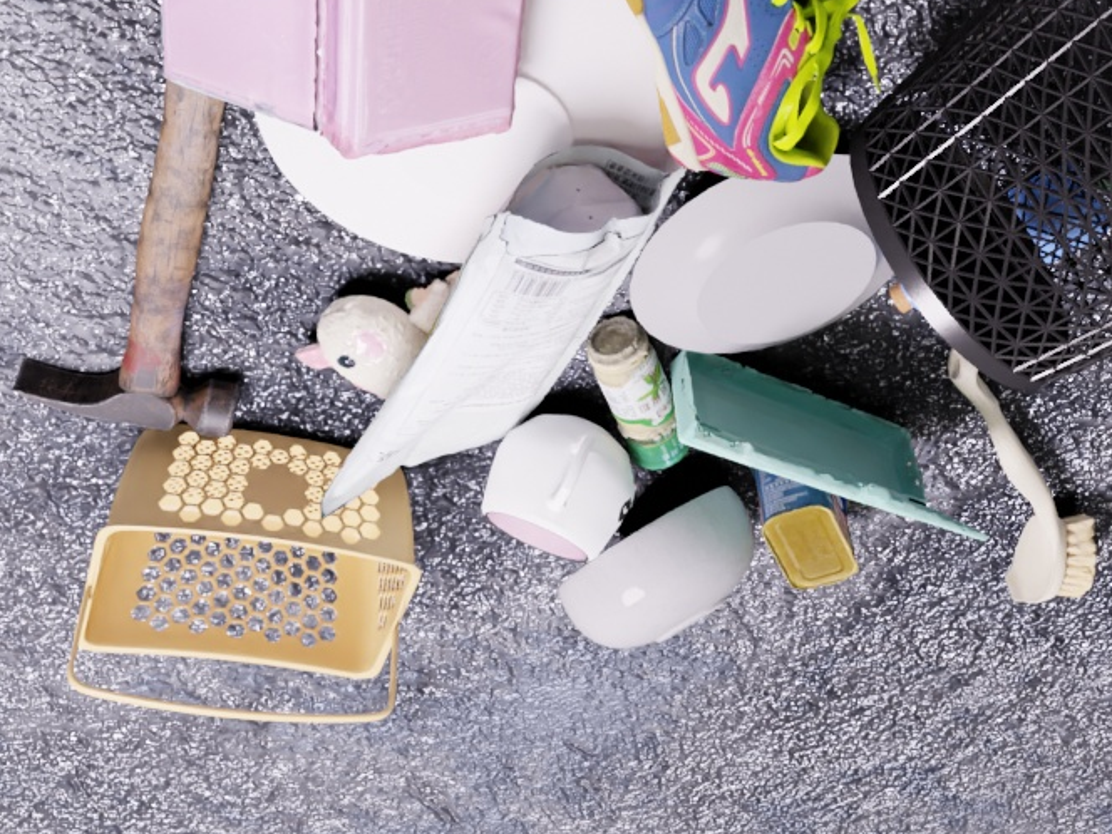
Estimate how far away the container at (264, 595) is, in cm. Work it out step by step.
Edges: (84, 581), (419, 579)
Actual size across the view ≈ 20.3 cm
Size in pixels = √((419 - 84)² + (581 - 579)²) = 335 px
Focal length ≈ 1540 px
Depth = focal length · actual size / size in pixels = 1540 · 20.3 / 335 = 93.3 cm
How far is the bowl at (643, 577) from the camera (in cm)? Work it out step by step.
Edges: (577, 628), (752, 526)
Actual size across the view ≈ 13.4 cm
Size in pixels = √((752 - 577)² + (628 - 526)²) = 203 px
Depth = focal length · actual size / size in pixels = 1540 · 13.4 / 203 = 101.7 cm
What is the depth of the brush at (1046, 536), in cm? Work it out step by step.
Edges: (960, 354), (1030, 604)
Actual size across the view ≈ 17.8 cm
Size in pixels = √((1030 - 960)² + (604 - 354)²) = 260 px
Depth = focal length · actual size / size in pixels = 1540 · 17.8 / 260 = 105.4 cm
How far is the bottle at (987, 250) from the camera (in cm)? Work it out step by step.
Edges: (886, 214), (1111, 214)
Actual size across the view ≈ 13.3 cm
Size in pixels = 1111 - 886 = 225 px
Depth = focal length · actual size / size in pixels = 1540 · 13.3 / 225 = 91.0 cm
